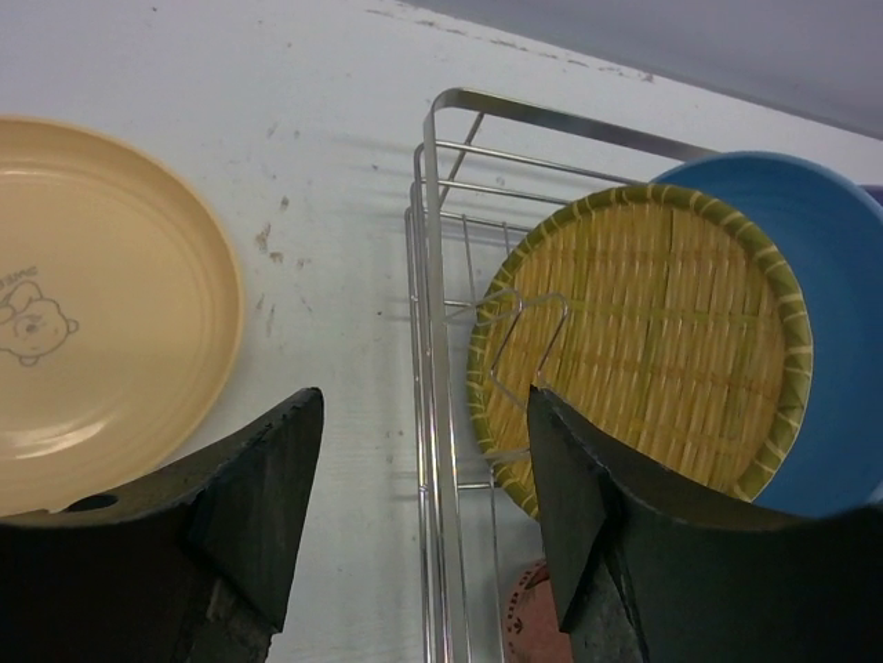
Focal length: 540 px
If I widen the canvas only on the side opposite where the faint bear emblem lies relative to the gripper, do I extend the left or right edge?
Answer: right
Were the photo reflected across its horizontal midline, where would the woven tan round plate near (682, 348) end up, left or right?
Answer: right
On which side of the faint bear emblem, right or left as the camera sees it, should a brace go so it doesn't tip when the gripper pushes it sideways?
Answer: left
